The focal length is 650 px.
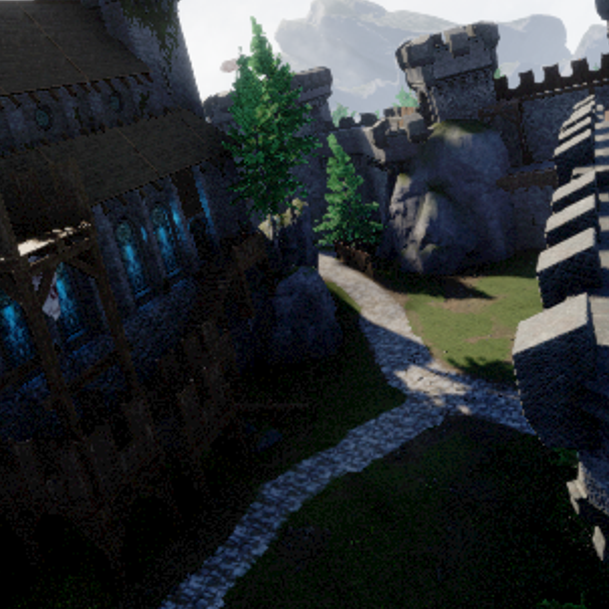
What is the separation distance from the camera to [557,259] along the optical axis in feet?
49.3

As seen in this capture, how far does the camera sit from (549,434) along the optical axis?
1216 cm

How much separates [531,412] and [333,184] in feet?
142

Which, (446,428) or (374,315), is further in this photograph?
(374,315)

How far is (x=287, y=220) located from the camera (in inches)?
1729

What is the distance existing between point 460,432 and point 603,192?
528 inches

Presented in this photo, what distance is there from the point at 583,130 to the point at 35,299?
20.9 m

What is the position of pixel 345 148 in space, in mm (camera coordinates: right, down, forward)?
(4197, -16506, 66368)

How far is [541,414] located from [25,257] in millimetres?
13412

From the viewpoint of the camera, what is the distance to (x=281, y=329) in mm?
39139

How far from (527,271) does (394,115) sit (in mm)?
26264

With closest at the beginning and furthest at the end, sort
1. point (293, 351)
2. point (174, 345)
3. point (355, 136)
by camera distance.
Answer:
point (174, 345) < point (293, 351) < point (355, 136)

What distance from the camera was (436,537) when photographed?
2483 centimetres

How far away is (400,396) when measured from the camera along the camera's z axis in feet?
116

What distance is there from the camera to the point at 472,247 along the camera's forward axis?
1980 inches

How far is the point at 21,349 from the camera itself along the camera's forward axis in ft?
84.9

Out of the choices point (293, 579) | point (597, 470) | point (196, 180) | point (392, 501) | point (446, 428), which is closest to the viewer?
point (597, 470)

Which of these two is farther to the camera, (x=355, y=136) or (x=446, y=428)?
(x=355, y=136)

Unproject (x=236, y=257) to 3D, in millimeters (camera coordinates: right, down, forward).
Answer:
(-3755, -2718, 34976)

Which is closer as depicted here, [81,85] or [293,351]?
[81,85]

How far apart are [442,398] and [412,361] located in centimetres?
472

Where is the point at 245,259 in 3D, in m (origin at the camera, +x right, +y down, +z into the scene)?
(-3.41, -2.68, 36.01)

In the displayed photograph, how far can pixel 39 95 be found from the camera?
100 ft
